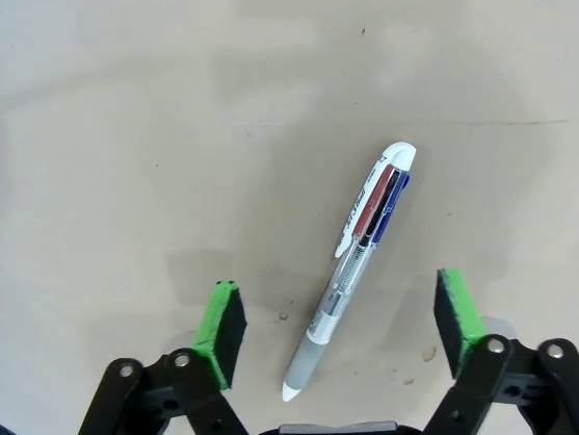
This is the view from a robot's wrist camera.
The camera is 0.127 metres above the table.
